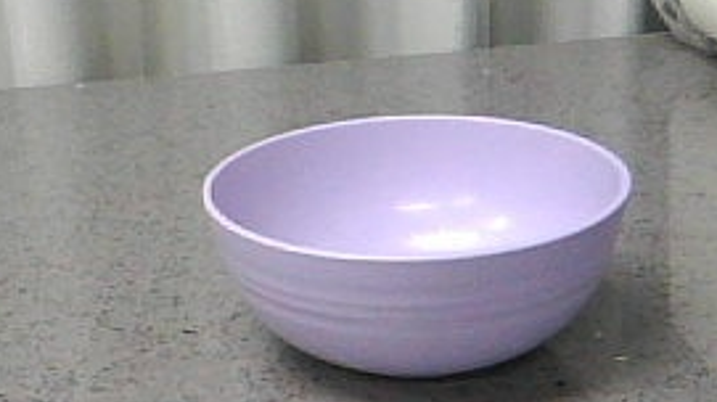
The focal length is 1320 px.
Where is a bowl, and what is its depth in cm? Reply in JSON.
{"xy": [390, 228], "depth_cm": 48.0}
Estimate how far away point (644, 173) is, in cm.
58.2
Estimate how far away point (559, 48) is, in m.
0.798
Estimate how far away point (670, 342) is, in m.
0.431
